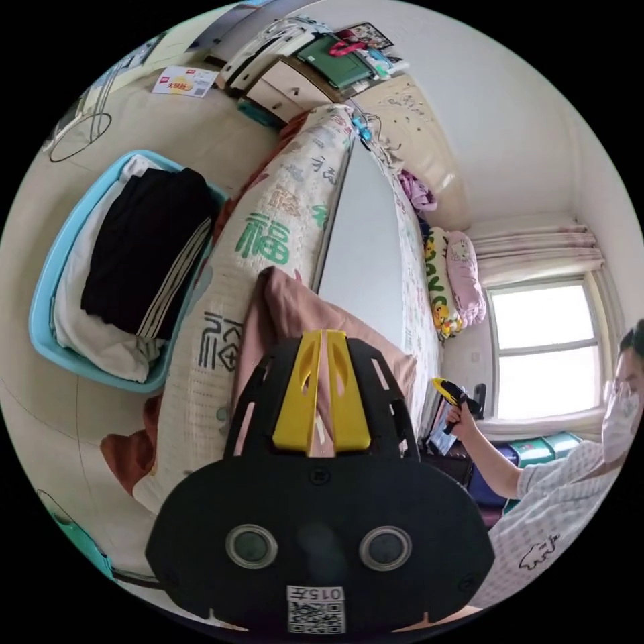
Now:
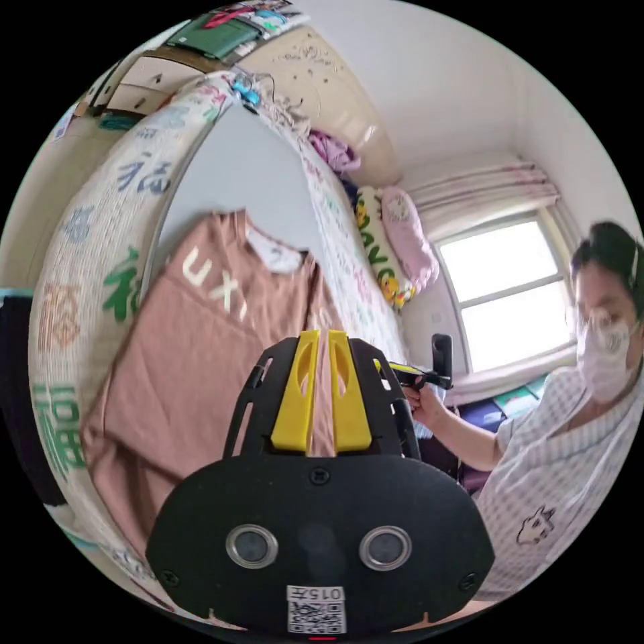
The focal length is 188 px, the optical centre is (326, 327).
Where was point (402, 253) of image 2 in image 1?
[456, 287]
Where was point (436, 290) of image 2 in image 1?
[480, 332]
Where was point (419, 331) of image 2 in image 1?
[458, 366]
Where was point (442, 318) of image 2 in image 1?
[480, 359]
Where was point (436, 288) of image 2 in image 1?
[480, 329]
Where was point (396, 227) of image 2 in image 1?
[456, 265]
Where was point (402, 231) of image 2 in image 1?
[460, 269]
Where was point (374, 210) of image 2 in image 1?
[441, 248]
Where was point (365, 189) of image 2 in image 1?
[436, 229]
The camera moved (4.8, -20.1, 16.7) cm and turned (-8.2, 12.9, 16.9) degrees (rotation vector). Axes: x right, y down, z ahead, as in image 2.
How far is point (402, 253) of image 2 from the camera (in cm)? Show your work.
Match in image 1: (456, 287)
Lens distortion: too large to triangulate
Depth by eye ≈ 97.0 cm
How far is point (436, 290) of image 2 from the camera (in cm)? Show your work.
Match in image 1: (480, 332)
Lens distortion: too large to triangulate
Depth by eye ≈ 133.0 cm
